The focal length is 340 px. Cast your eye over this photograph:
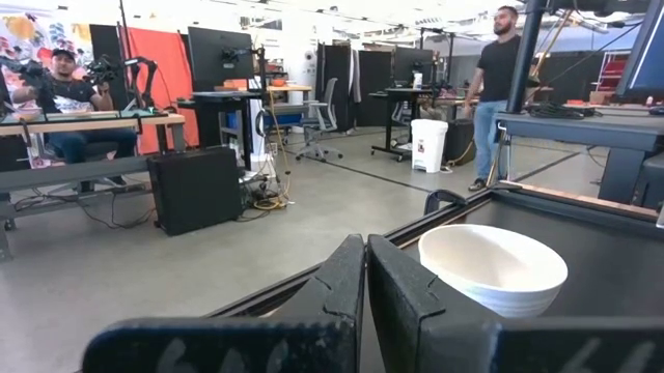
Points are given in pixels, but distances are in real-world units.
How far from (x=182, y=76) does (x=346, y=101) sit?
243.9 centimetres

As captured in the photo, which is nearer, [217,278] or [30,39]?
[217,278]

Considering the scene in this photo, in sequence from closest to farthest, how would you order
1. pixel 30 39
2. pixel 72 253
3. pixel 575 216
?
pixel 575 216 → pixel 72 253 → pixel 30 39

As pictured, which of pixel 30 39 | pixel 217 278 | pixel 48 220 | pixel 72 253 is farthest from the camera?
pixel 30 39

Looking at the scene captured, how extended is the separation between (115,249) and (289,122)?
10.347ft

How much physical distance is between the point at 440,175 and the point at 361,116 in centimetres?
199.8

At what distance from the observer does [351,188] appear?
3518mm

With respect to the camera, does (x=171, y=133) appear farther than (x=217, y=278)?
Yes

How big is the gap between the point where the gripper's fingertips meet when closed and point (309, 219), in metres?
2.651

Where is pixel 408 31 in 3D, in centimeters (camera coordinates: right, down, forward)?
(120.2, -260.5, 548.5)

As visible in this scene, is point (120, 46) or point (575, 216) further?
point (120, 46)

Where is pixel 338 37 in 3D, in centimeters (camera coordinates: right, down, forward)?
(6.5, -266.3, 584.5)

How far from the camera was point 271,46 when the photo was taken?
564.8 centimetres

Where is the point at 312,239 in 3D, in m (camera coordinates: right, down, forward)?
(-0.158, 0.355, 2.398)

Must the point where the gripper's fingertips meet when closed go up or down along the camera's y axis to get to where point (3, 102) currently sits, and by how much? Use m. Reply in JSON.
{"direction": "up", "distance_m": 0.570}

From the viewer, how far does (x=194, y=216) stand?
248.9 cm

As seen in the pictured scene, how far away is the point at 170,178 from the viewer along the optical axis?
2317mm

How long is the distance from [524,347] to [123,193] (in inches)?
116.91

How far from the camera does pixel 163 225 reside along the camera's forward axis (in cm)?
246.4

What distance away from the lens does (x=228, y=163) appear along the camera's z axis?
2541 millimetres

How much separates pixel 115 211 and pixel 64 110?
2.774 ft

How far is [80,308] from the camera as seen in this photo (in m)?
1.668

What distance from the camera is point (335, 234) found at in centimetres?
249.5

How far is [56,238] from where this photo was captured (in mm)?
2385

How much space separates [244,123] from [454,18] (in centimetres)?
379.3

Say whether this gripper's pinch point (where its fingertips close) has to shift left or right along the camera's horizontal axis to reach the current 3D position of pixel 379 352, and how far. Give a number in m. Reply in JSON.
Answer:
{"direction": "right", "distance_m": 0.032}

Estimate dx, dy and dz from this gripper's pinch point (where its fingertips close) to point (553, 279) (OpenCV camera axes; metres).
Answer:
(0.207, 0.069, 0.220)
